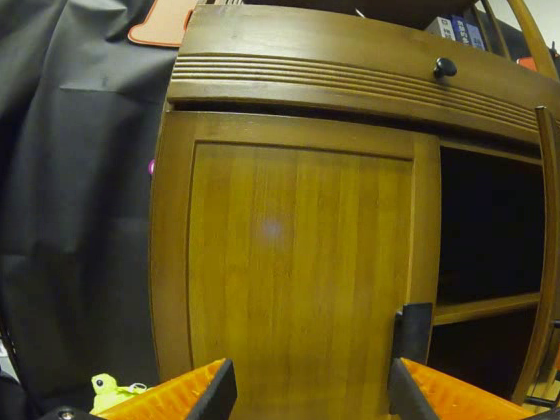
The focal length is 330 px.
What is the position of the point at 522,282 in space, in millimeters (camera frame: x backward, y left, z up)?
(-404, -398, -135)

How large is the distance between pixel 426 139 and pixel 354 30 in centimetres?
15.7

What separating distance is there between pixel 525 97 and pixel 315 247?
0.352 metres

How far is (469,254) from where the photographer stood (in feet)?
1.762

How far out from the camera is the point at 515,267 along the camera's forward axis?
0.431 meters

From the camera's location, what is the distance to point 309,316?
0.269 m

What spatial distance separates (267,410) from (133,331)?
1.420ft

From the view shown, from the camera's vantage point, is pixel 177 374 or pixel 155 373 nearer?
pixel 177 374

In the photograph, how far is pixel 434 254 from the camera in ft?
0.917

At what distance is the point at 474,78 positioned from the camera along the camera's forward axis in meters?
0.295

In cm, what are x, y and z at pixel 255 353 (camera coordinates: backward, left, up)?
(-26.2, 2.5, -14.6)

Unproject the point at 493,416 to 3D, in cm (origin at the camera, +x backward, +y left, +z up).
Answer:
(-7.0, -7.3, -8.3)

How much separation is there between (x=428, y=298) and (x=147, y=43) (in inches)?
29.67

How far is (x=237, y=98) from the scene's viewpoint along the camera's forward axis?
26.7cm

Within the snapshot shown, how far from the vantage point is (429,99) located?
28.5 centimetres

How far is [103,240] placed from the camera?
563 mm

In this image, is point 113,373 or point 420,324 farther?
point 113,373

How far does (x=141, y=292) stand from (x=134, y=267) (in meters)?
0.058

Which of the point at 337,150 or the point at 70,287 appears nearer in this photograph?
the point at 337,150

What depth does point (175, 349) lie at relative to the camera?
9.89 inches

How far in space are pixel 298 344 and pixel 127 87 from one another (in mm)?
620
